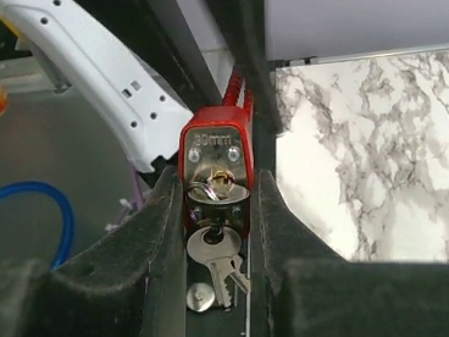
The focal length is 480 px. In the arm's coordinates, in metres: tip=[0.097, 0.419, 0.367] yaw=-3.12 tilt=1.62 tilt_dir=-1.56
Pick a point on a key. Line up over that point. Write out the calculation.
Key: pixel (214, 255)
Where the gripper would land: (224, 180)
Gap right in the image ≈ -0.001 m
Gap up in the image ≈ -0.028 m
Image right, in the arm's axes = (cos(yaw), sin(yaw)) = (cos(-3.12), sin(-3.12)) = (-1.000, -0.022)
Image up, in the arm's axes = (-sin(yaw), cos(yaw)) = (0.022, -1.000)
Move = gap right · image right + gap up · image up = -0.001 · (-1.000, -0.022) + (-0.028) · (0.022, -1.000) = (0.000, 0.028) m
New position = tip + move = (0.097, 0.419) + (0.000, 0.028) = (0.097, 0.447) m
Distance to move = √(0.000² + 0.028²) = 0.028 m
Lined up before the move (within 0.02 m)? 0.028 ≥ 0.02, so no
